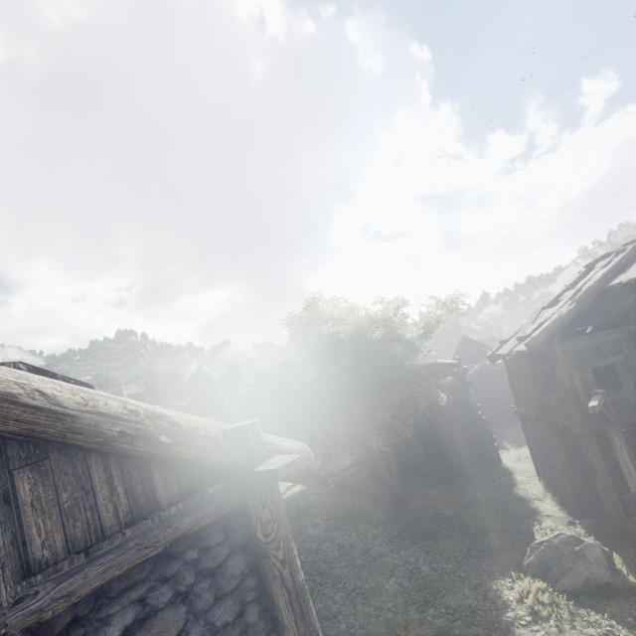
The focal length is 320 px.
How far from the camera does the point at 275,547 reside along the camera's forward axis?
3609 mm

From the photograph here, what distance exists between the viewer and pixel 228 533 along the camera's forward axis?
3453 mm

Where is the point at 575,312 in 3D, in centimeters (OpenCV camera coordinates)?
(922, -20, 1138)

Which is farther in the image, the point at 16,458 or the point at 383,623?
the point at 383,623

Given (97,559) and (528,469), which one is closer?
(97,559)

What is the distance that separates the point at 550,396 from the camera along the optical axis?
12.5m

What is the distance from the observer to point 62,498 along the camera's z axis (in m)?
2.57

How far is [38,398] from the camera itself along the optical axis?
2.54 m

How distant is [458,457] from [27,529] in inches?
802

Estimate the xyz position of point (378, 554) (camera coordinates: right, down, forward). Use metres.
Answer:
(2.31, 9.06, 12.21)

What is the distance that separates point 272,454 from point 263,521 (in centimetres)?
71

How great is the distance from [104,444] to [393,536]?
546 inches

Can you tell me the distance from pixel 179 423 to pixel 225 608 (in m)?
1.86

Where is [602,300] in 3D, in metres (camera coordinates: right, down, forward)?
(13.63, -0.83, 15.23)

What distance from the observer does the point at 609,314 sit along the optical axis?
11539mm

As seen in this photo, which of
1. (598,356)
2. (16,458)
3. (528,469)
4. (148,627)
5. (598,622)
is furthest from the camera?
(528,469)

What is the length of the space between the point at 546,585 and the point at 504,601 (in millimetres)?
1259

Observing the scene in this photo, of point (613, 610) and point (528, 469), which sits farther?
point (528, 469)

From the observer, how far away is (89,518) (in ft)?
8.72

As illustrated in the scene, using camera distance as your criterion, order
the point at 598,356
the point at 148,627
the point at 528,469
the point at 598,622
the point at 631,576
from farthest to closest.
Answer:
1. the point at 528,469
2. the point at 598,356
3. the point at 631,576
4. the point at 598,622
5. the point at 148,627

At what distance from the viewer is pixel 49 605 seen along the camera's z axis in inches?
88.1

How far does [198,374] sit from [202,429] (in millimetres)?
77975

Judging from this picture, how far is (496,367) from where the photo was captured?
99.5 feet
